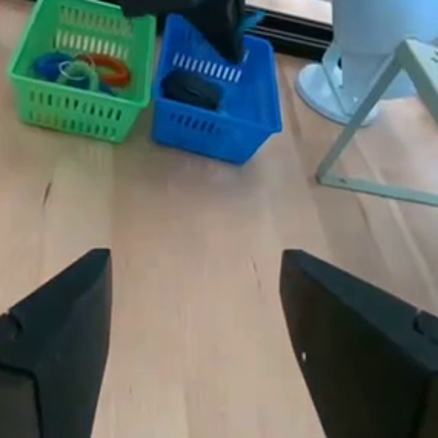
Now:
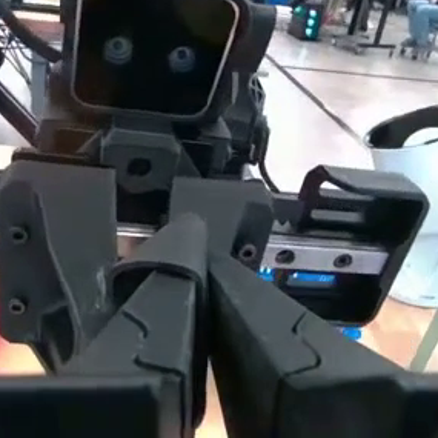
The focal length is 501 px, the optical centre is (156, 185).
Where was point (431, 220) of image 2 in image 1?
[370, 40]
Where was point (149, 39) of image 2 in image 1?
moved
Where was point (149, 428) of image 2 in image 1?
on the gripper
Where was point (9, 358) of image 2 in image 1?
out of view
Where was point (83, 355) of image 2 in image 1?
on the gripper
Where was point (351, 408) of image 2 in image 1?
on the gripper
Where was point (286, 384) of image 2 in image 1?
on the gripper
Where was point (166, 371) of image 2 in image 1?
on the gripper
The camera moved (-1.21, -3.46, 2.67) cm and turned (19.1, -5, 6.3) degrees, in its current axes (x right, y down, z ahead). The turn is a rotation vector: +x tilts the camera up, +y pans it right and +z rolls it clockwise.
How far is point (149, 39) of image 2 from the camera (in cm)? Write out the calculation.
In image 1: it moved, so can't triangulate
Depth by eye: about 14.4 cm
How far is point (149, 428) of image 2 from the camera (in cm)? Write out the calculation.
In image 1: it moves with the camera, so can't triangulate
Depth by eye: about 3.4 cm
